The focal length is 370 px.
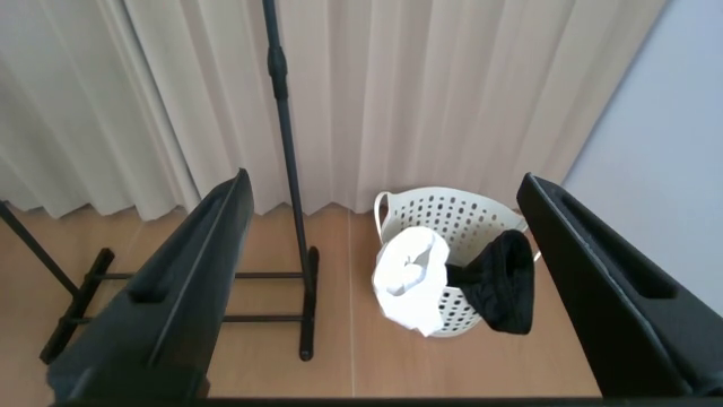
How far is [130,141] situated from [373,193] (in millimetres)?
861

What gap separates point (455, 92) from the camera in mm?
1138

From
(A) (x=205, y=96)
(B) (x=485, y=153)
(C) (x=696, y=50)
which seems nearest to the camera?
(C) (x=696, y=50)

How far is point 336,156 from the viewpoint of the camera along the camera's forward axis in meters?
1.344

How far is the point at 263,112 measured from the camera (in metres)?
1.203

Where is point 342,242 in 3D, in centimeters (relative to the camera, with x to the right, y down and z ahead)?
(-6.2, 15.4, 140.0)

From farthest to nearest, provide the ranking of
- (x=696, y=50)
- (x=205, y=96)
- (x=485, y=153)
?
(x=485, y=153), (x=205, y=96), (x=696, y=50)

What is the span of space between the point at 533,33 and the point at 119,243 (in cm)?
155.7

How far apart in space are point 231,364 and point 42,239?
937 millimetres

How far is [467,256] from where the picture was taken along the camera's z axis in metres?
1.269

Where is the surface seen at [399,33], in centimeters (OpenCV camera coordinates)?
(11.2, -47.1, 102.1)

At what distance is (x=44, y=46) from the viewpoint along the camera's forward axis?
99.4cm

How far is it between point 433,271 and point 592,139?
0.841m

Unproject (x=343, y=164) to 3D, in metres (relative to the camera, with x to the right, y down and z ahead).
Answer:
(-0.055, -0.137, 1.344)

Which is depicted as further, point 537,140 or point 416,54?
point 537,140

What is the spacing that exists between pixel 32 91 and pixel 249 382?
104.9 cm

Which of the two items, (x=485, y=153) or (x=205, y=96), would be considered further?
(x=485, y=153)

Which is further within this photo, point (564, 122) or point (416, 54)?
point (564, 122)

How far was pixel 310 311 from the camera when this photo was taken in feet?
3.788

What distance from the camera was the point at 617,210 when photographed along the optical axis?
3.792 feet

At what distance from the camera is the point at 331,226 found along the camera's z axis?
1.455 metres

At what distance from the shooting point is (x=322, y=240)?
55.33 inches

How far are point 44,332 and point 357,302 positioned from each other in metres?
0.970
